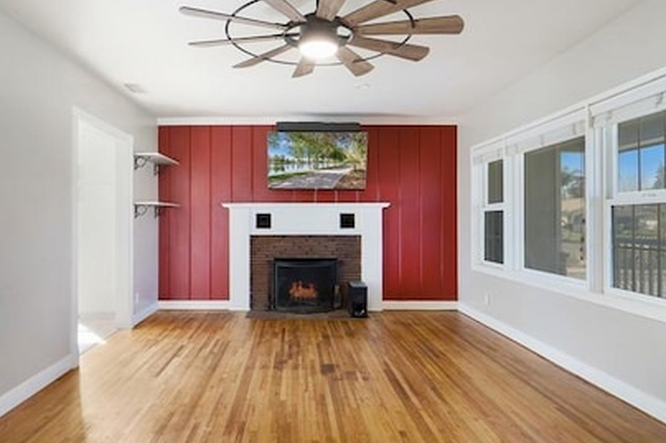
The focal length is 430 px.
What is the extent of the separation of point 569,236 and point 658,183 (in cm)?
97

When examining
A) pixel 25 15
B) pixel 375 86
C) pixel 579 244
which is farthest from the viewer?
pixel 375 86

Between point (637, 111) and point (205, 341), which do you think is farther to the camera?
point (205, 341)

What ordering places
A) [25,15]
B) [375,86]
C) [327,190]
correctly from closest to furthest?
[25,15]
[375,86]
[327,190]

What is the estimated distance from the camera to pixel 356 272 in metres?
5.89

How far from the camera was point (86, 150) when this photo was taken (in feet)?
16.4

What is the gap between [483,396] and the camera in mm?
3131

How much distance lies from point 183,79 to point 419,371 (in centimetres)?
339

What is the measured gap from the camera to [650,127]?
309cm

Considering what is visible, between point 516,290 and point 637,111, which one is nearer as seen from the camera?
point 637,111

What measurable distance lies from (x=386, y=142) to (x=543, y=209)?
2284 mm

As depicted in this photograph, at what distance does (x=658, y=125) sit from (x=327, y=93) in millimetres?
2813

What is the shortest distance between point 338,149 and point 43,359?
4.05m

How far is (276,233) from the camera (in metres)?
5.73

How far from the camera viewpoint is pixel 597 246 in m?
3.48

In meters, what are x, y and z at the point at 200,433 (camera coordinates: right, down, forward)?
(-0.78, 1.23, 2.41)

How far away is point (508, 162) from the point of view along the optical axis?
4.88m

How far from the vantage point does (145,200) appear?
5147mm

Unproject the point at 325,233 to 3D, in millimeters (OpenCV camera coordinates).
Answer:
(-135, 153, 5788)

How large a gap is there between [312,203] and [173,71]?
2608mm

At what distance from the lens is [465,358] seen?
3.96 metres

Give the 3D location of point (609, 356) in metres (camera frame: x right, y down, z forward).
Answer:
(1.95, 0.97, 3.30)
